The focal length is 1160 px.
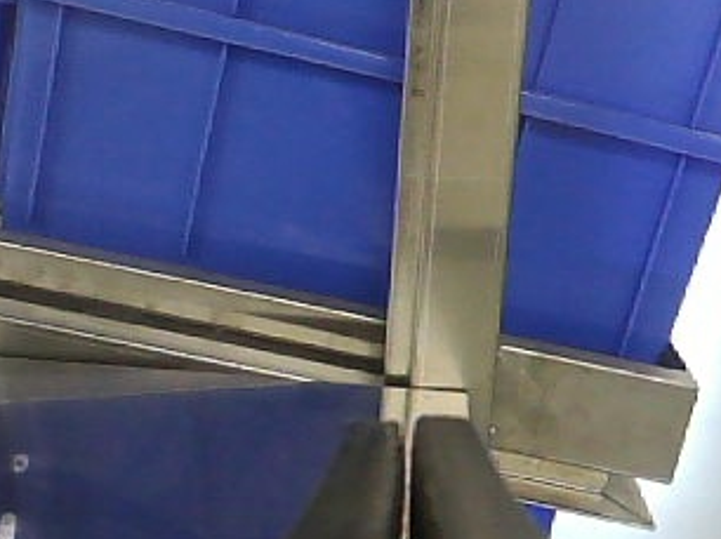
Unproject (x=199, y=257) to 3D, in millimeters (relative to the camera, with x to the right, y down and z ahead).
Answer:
(-105, -8, 764)

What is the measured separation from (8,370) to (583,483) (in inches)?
14.52

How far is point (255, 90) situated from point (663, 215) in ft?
0.885

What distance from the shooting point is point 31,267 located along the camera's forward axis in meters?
0.720

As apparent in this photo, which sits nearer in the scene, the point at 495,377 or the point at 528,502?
the point at 495,377

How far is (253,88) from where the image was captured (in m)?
0.725

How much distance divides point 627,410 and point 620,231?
113 mm

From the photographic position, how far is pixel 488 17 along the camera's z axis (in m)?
0.612

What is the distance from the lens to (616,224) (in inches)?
29.10

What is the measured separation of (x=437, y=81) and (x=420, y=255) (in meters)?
0.099

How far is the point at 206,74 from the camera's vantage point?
72.4 cm

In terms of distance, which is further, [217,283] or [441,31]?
[217,283]

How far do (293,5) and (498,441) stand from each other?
300 mm

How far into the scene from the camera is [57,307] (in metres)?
0.716

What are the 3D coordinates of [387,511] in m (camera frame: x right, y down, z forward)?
(0.002, 0.021, 0.104)

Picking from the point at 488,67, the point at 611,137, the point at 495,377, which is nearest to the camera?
the point at 488,67

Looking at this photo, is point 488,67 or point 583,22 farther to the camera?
point 583,22

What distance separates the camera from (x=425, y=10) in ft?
2.035

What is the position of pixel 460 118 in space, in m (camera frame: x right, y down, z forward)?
(0.055, -0.082, 0.629)

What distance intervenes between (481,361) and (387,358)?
5.5 centimetres

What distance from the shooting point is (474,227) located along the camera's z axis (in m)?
0.646

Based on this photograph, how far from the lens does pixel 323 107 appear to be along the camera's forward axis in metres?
0.727

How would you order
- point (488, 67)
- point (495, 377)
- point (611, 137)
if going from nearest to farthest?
point (488, 67)
point (495, 377)
point (611, 137)
